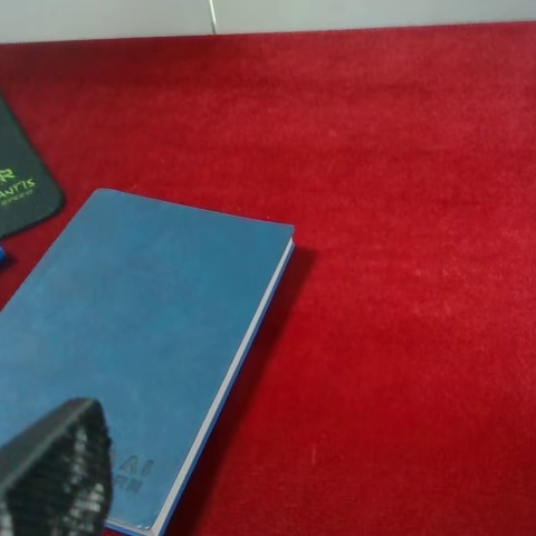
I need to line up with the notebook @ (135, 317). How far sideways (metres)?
0.12 metres left
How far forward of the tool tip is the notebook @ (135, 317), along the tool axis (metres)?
0.28 metres
